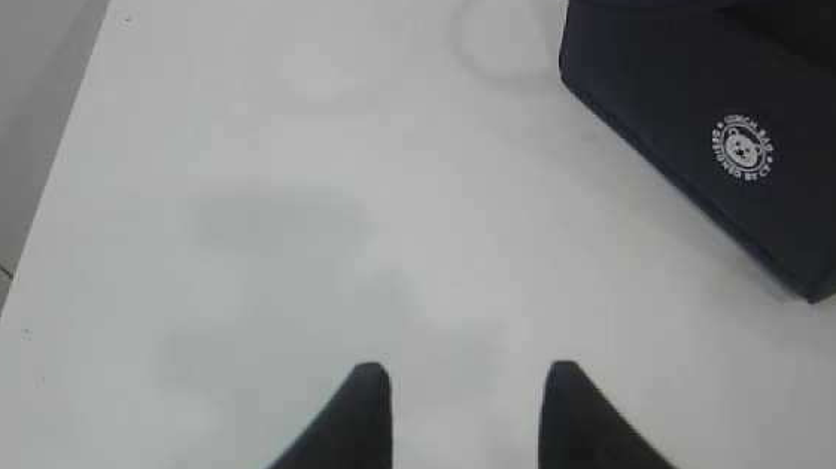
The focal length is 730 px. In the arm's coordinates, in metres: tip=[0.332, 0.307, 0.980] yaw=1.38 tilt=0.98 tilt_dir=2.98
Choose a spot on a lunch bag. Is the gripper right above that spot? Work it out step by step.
Lunch bag: at (748, 112)
Where the gripper would land: below the picture
Offset right in the picture: about 0.126 m
Offset up in the picture: about 0.197 m
Picture right, in the arm's axes = (cos(yaw), sin(yaw)) = (cos(1.38), sin(1.38)) = (0.190, 0.982)
Picture up, in the arm's axes = (-sin(yaw), cos(yaw)) = (-0.982, 0.190)
Move = offset right * picture right + offset up * picture up = 0.126 * (0.190, 0.982) + 0.197 * (-0.982, 0.190) = (-0.170, 0.161) m
New position = tip + move = (0.332, 0.307) + (-0.170, 0.161) = (0.162, 0.468) m
Distance to move = sqrt((-0.170)^2 + 0.161^2) = 0.234 m
Lined up (within 0.02 m)? 0.234 >= 0.02, so no
